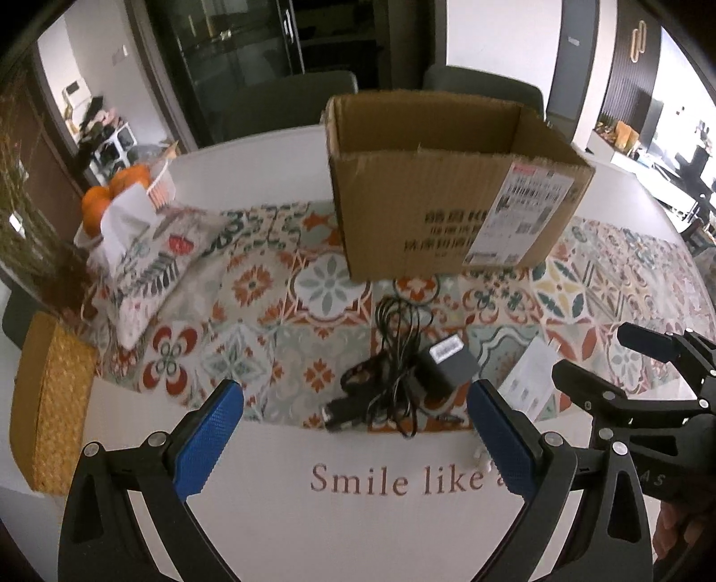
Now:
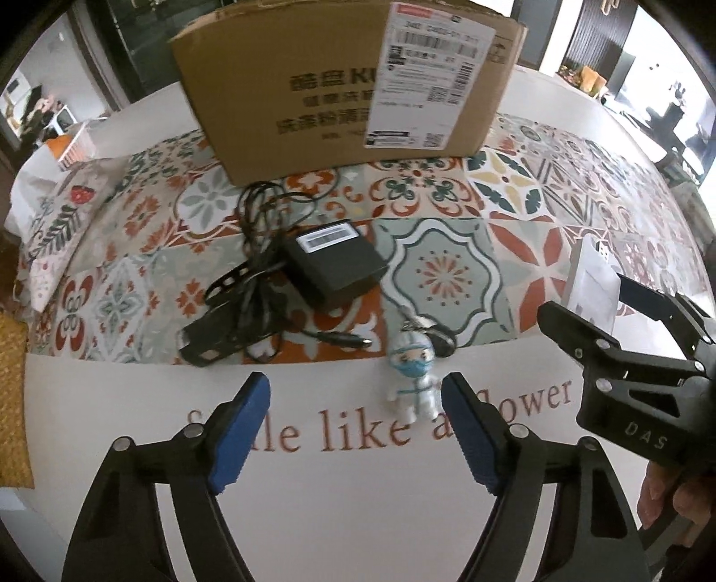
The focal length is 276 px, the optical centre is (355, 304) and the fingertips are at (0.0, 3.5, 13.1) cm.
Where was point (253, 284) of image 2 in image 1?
[397, 382]
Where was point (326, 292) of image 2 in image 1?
[449, 390]
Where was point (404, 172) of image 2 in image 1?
[487, 283]
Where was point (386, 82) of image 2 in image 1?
[491, 220]
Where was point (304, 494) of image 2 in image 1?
[405, 525]
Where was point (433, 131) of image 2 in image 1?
[513, 253]
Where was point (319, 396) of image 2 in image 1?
[425, 456]
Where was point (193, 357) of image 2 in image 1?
[333, 426]
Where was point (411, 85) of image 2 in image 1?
[508, 222]
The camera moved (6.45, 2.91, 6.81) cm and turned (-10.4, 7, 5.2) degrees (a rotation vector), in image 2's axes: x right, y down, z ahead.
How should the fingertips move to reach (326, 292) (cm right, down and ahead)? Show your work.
Same point in image 1: (449, 390)
Lens distortion: too large to triangulate
Estimated depth ≈ 13.8 cm
Right of the camera = (x − centre x) × depth / focal length = (326 − 355) × 13.8 / 276 = -1.5 cm
Down from the camera = (y − centre y) × depth / focal length = (292 − 304) × 13.8 / 276 = -0.6 cm
Offset = (right, down, depth) − fingertips = (-1.5, -0.6, 13.8) − (0.0, 3.5, 13.1) = (-1.5, -4.1, 0.7) cm
Would closing now pinch that exact spot? no
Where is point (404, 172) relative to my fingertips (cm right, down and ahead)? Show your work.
Same point in image 1: (487, 283)
Lens distortion: too large to triangulate
Estimated depth ≈ 21.8 cm
Right of the camera ≈ 4.3 cm
Down from the camera ≈ -11.5 cm
Offset = (right, down, depth) − fingertips = (4.3, -11.5, 21.8) − (0.0, 3.5, 13.1) = (4.3, -15.0, 8.7) cm
Would closing now pinch that exact spot? no
